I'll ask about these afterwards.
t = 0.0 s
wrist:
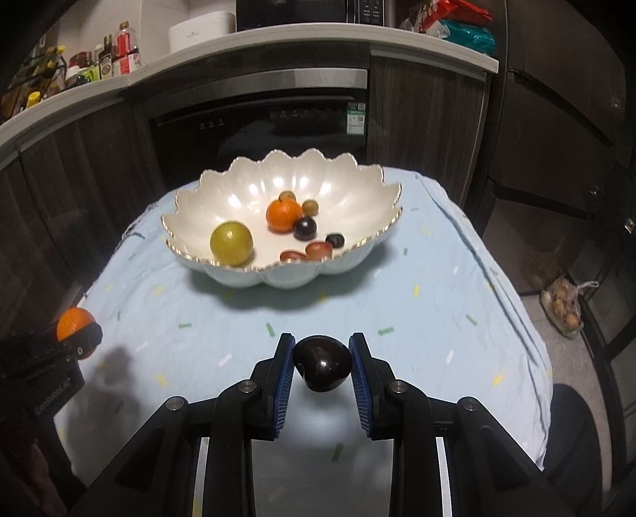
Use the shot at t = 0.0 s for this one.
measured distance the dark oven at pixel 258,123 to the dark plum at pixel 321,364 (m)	0.585
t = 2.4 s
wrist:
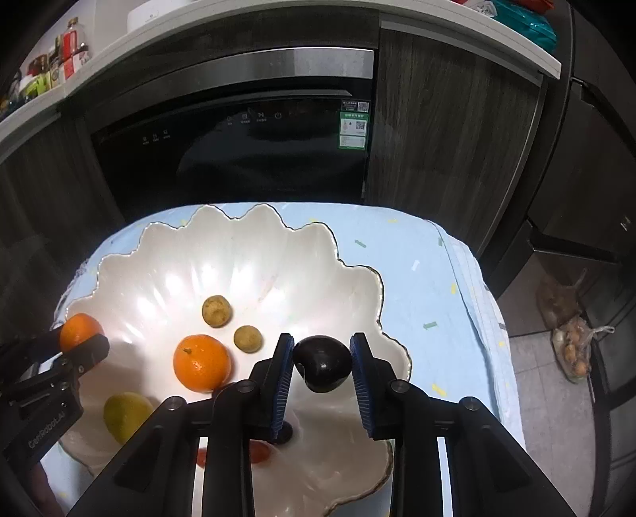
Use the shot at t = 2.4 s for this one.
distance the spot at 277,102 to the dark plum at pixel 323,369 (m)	0.369
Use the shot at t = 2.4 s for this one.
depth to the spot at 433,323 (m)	0.209
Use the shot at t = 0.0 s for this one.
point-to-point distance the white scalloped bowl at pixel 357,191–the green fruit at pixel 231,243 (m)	0.189
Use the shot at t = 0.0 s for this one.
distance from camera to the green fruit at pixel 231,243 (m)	0.235
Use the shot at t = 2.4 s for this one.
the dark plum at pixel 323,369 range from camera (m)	0.101
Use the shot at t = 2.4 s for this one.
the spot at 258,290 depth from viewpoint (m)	0.220
